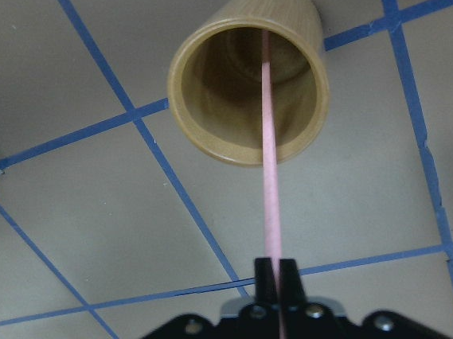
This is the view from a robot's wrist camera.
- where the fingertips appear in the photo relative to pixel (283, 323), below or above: above
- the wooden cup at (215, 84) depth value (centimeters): 24.8
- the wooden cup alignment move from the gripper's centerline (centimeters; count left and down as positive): +3.4, -9.3
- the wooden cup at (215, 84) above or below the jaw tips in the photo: above
